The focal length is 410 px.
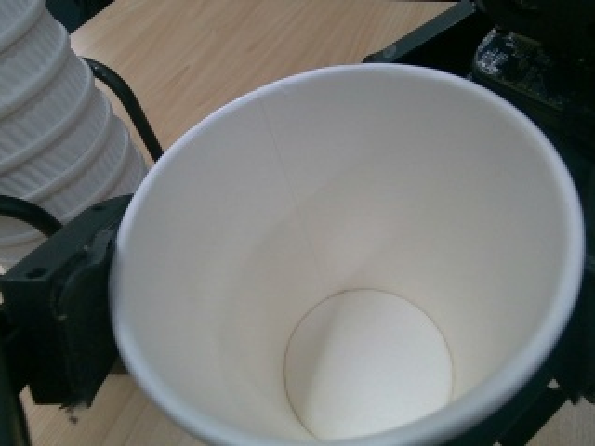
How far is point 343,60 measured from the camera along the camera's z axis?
370 millimetres

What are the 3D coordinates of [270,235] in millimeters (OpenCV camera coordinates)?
(-7, 3, 102)

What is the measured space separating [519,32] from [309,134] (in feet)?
0.227

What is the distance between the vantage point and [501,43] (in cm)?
11.3

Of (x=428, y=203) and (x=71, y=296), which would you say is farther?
(x=428, y=203)

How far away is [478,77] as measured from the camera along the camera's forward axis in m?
0.114

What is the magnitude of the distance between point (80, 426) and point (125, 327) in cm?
18.4

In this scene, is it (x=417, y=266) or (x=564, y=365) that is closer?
(x=564, y=365)

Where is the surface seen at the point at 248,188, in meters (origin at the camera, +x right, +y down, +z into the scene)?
(-0.011, -0.008, 0.093)

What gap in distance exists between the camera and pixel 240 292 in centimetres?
9.9

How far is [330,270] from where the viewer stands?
0.119 m

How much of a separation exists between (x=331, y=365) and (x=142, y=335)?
6.4cm

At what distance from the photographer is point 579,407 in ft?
0.577

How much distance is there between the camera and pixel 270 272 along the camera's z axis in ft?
0.352

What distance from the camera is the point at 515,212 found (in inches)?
2.85

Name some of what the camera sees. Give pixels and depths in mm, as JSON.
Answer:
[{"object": "cup", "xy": [344, 279], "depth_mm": 123}]

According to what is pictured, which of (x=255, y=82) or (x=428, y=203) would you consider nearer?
(x=428, y=203)

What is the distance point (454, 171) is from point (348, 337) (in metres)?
0.059
